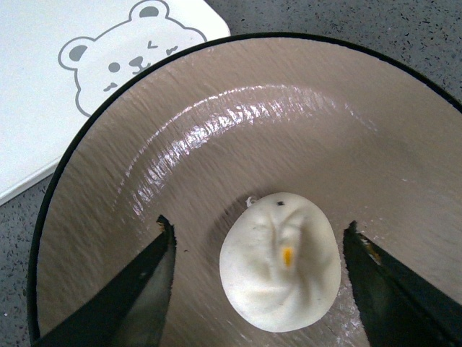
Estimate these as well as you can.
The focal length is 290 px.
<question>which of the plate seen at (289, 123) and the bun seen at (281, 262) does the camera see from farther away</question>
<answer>the plate</answer>
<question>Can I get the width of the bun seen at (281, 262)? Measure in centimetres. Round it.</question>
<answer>5 cm</answer>
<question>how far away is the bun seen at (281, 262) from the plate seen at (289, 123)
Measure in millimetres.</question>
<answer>84 mm</answer>
